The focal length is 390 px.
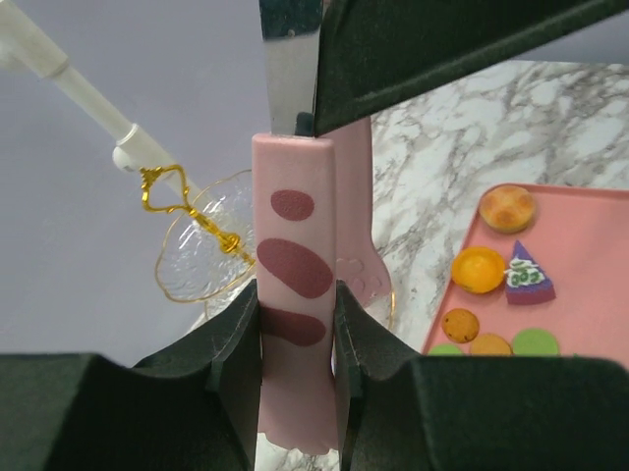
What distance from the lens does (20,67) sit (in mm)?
383

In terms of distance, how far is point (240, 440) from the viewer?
0.285ft

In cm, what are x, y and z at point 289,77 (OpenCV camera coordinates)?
(-0.6, -3.8, 8.8)

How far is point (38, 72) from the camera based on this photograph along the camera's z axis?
1.216 feet

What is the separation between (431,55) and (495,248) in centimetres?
47.3

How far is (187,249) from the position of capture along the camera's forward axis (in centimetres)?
41.4

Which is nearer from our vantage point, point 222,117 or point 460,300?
point 460,300

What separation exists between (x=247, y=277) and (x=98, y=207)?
317mm

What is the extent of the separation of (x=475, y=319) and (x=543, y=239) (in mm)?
134

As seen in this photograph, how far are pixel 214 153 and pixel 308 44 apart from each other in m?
0.57

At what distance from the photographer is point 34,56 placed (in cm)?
36.1

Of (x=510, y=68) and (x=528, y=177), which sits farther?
(x=510, y=68)

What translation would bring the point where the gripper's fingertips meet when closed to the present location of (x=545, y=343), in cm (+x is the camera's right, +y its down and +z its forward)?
(25.1, 9.2, 25.9)

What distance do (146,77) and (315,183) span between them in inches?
20.57

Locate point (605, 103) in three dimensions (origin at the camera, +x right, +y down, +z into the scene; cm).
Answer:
(40.9, -19.4, 54.0)

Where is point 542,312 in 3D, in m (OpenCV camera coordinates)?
(0.253, 0.082, 0.431)

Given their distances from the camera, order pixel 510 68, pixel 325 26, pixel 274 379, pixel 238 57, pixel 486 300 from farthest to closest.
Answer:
pixel 510 68, pixel 238 57, pixel 486 300, pixel 274 379, pixel 325 26

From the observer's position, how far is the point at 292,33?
0.08m

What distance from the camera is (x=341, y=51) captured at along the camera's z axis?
82 millimetres

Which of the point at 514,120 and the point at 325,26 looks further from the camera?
the point at 514,120

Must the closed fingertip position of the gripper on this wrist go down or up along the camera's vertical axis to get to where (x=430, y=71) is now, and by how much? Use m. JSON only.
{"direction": "up", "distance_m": 0.054}

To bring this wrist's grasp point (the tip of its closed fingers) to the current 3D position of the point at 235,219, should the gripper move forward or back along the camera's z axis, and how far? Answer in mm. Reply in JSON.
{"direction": "forward", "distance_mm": 267}

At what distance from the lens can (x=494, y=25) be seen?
0.240 feet

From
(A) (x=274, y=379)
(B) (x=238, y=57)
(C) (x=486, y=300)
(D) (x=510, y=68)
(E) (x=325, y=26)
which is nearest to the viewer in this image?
(E) (x=325, y=26)

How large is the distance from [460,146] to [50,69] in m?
0.56

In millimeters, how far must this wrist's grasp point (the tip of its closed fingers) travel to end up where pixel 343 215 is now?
34

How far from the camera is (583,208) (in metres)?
0.47
